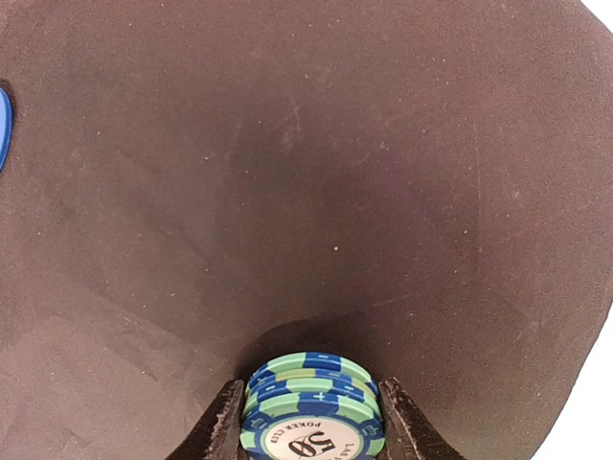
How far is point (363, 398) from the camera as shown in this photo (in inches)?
3.00

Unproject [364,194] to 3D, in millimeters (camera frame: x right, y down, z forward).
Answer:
(16, -10, 94)

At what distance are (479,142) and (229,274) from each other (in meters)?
0.090

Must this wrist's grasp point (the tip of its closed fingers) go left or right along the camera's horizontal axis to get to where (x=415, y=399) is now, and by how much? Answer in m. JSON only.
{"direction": "right", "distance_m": 0.035}

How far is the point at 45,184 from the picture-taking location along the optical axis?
0.087 metres

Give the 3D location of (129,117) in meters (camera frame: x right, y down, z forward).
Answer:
(-0.056, -0.035, 0.089)

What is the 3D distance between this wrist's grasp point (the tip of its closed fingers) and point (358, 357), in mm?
19

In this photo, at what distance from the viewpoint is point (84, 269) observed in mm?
89

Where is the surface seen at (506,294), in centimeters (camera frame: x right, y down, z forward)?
(6.9, 2.3, 9.8)

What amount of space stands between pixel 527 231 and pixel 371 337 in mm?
67

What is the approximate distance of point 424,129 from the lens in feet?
0.309

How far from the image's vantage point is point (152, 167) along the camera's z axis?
9.0cm

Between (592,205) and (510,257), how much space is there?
0.052 metres

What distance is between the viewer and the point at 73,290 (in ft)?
0.292

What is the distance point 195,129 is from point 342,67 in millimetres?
49

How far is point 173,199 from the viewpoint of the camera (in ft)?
0.297

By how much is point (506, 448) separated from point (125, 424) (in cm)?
15.3

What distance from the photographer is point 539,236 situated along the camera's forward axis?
0.098 meters

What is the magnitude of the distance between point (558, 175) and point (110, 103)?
16.2 centimetres

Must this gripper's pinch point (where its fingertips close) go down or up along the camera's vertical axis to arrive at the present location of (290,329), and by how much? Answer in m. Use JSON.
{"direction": "up", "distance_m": 0.022}

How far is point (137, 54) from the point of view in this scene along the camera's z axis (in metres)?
0.088

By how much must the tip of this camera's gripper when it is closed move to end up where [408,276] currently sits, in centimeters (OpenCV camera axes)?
(2.9, -3.8, 0.2)
